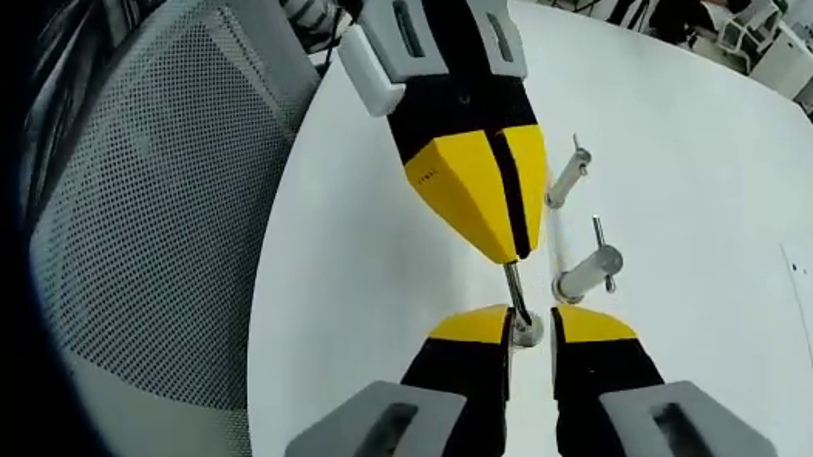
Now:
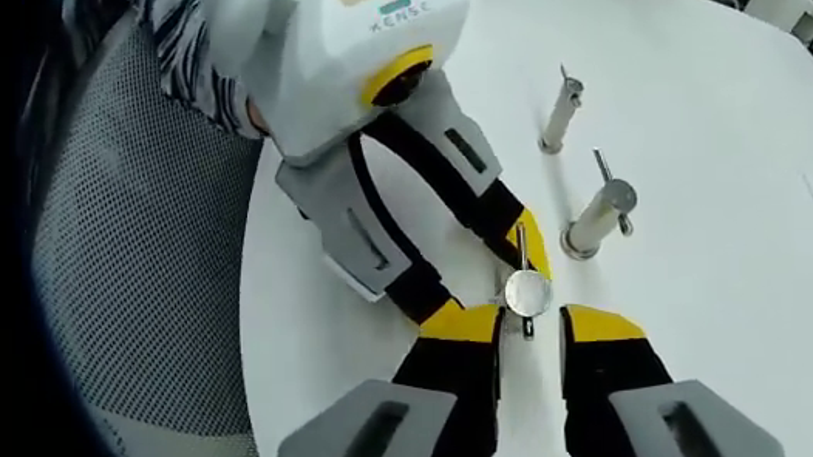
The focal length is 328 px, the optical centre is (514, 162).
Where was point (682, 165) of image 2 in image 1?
[668, 229]
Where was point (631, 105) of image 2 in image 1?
[630, 169]
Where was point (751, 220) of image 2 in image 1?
[725, 283]
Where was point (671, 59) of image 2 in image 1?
[673, 125]
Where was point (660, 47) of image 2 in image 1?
[665, 112]
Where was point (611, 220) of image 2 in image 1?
[598, 277]
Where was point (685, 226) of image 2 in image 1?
[662, 284]
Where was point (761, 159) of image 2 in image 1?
[743, 228]
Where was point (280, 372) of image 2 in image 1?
[288, 370]
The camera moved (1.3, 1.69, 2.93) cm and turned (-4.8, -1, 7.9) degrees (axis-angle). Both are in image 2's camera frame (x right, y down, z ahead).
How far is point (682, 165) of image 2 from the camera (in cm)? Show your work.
Match in image 1: (668, 229)
Lens distortion: too large to triangulate
Depth by eye ≈ 26.2 cm
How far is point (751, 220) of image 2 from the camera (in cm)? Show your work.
Match in image 1: (725, 283)
Lens distortion: too large to triangulate
Depth by eye ≈ 24.2 cm
